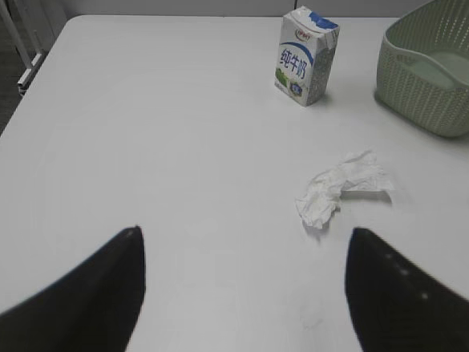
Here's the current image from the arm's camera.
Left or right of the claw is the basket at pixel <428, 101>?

Right.

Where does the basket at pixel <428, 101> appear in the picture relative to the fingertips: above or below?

Above.

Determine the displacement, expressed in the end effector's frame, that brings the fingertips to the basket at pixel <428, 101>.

21.9 cm to the right; 3.4 cm down; 35.7 cm forward.

